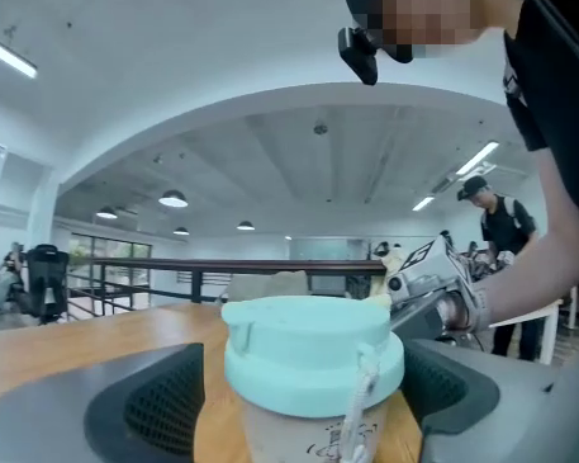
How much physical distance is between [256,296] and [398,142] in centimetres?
400.1

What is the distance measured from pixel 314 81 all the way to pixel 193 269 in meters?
1.463

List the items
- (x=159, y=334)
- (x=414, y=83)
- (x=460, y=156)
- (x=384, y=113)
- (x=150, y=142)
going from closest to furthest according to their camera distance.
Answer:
(x=159, y=334) → (x=414, y=83) → (x=150, y=142) → (x=384, y=113) → (x=460, y=156)

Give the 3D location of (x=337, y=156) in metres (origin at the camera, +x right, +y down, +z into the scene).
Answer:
(1.058, -1.714, 4.118)

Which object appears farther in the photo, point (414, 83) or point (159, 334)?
point (414, 83)

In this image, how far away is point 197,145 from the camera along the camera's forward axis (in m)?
3.990

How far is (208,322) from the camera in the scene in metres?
0.637

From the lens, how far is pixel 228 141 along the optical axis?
3932 millimetres

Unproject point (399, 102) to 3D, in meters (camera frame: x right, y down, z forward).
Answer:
(0.769, -0.968, 1.124)

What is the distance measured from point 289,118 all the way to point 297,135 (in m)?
0.438

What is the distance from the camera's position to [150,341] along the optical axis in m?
0.415

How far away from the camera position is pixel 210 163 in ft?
15.302

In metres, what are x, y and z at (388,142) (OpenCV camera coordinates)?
(1.918, -1.816, 3.351)

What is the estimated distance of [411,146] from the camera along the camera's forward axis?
328.7 cm

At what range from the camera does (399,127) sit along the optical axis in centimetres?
291.1

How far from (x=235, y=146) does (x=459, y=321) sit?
4.642 m

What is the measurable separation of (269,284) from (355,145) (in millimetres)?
3798

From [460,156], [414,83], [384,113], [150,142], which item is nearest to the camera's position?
[414,83]

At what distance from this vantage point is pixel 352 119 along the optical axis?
118.94 inches

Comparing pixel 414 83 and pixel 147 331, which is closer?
pixel 147 331

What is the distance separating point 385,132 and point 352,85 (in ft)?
8.573

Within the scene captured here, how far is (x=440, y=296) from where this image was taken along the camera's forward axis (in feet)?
0.492

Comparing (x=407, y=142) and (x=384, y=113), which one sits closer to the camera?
(x=384, y=113)
